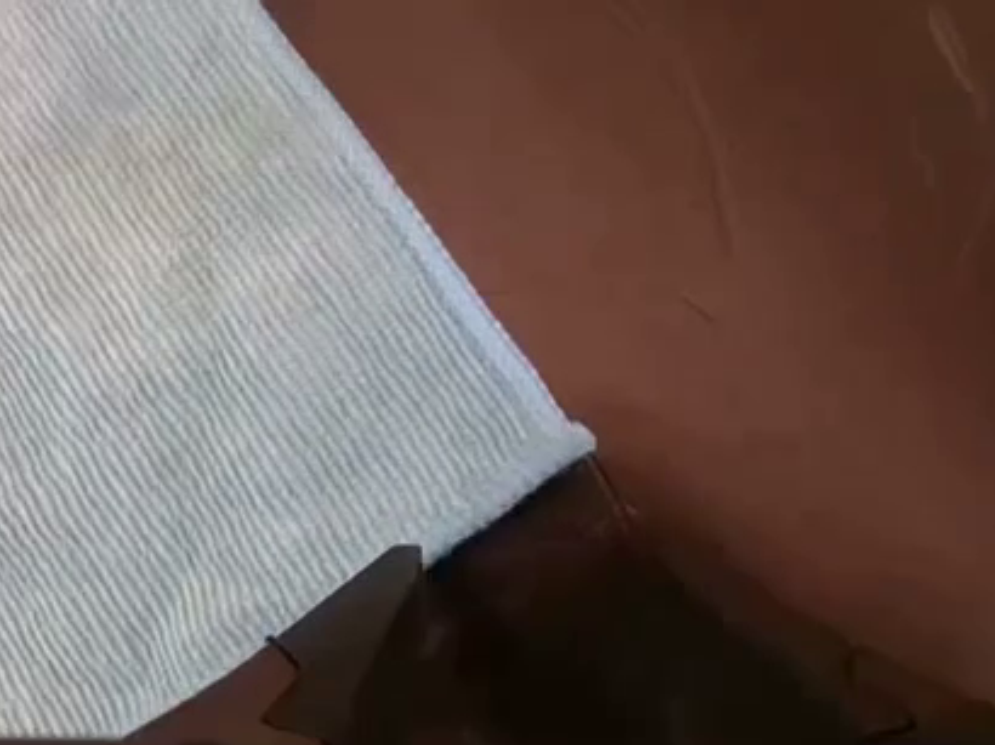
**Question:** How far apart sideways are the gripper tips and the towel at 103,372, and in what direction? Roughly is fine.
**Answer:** Left by 7 cm

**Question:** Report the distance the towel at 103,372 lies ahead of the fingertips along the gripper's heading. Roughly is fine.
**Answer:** 3 cm

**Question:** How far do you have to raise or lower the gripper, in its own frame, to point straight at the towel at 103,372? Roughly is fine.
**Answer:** Up by 2 cm

